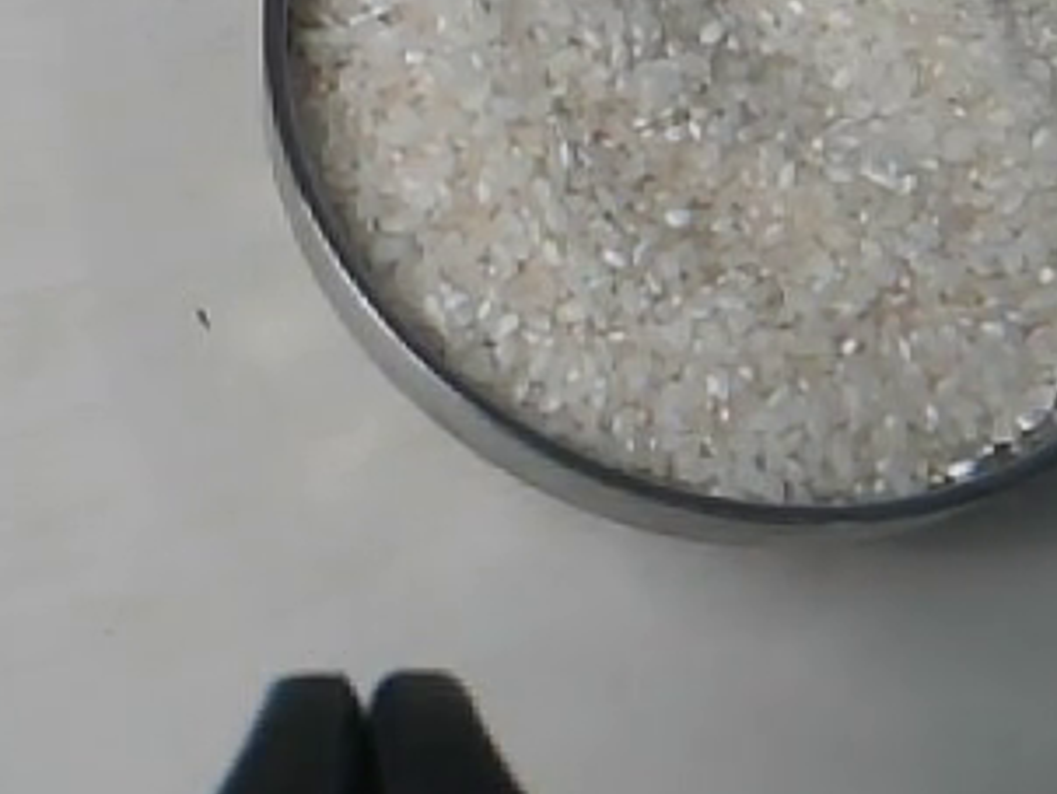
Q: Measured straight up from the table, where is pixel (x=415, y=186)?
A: It's 0.059 m up.
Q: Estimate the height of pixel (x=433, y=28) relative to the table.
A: Its height is 0.060 m.
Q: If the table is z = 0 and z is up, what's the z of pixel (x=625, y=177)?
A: Its height is 0.058 m.
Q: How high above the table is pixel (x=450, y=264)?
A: It's 0.058 m up.
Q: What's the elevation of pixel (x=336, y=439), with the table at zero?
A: Its height is 0.000 m.
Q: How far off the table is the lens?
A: The camera is at 0.271 m.
